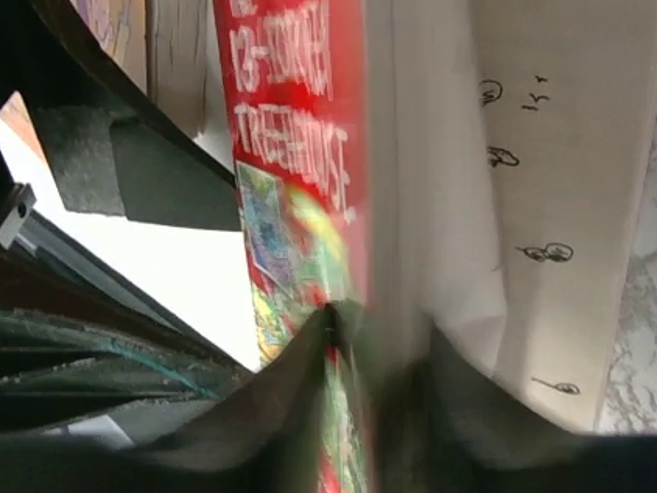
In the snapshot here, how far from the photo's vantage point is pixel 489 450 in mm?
67

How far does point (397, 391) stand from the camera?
129mm

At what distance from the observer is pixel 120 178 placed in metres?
0.220

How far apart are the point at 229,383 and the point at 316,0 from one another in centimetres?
10.9

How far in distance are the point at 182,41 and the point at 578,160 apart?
0.470 feet

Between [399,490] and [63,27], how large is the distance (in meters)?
0.163

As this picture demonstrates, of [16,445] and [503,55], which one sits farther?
[503,55]

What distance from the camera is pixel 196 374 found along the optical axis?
172 millimetres

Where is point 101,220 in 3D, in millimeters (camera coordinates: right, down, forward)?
(-131, -15, 364)

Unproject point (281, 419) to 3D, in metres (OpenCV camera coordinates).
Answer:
(-0.006, 0.024, 0.085)

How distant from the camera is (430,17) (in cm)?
10.8

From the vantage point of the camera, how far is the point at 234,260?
0.869ft

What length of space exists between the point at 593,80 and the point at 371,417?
3.41 inches

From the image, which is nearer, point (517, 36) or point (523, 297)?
point (517, 36)

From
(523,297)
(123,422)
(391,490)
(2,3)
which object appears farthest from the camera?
(123,422)

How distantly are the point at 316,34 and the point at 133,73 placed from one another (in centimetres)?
12.5

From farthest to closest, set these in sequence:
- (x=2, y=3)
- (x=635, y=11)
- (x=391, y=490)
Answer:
(x=2, y=3)
(x=391, y=490)
(x=635, y=11)

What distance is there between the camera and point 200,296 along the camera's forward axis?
0.995ft

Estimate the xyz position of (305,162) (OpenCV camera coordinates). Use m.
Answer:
(-0.005, -0.019, 0.142)

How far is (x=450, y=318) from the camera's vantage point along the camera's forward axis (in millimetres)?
136

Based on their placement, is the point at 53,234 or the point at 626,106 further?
the point at 53,234

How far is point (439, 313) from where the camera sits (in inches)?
5.17

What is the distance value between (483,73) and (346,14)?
0.049m
